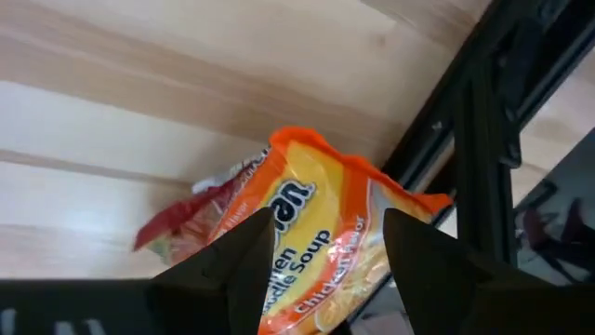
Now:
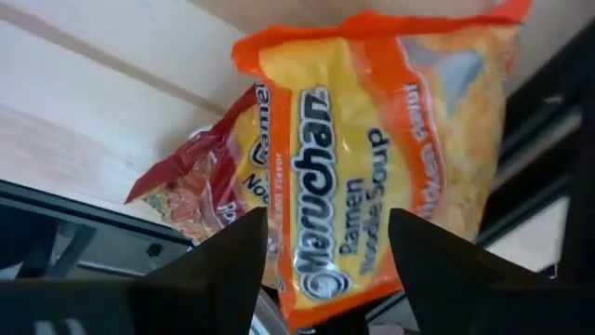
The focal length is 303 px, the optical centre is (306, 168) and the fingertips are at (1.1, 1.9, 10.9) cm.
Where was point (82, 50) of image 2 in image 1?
[66, 167]
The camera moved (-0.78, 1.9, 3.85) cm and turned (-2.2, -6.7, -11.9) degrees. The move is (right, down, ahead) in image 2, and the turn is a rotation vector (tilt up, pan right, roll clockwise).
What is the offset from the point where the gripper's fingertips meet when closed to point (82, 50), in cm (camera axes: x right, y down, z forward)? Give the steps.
In image 1: (66, 167)
Lens distortion: small
Corrected for the turn = (66, 167) rotated by (2.2, 6.7, 11.9) degrees = (124, 114)
Parallax in y = 114 - 50 = 64 px
Pixels from centre = 114 - 168 = -54 px
Depth = (focal length · move down - pixels from centre · move ahead) / parallax = (303 · 1.9 - (-54) · 3.85) / 64 = (575.7 - (-207.9)) / 64 = 783.6 / 64 = 12.2 cm
Right of the camera ≈ -9.2 cm
Down from the camera ≈ -4.8 cm
From the fingertips = (right, down, depth) - fingertips = (-9.2, -4.8, 12.2) - (1.1, 1.9, 10.9) = (-10.3, -6.7, 1.3) cm
Between the fingers? no
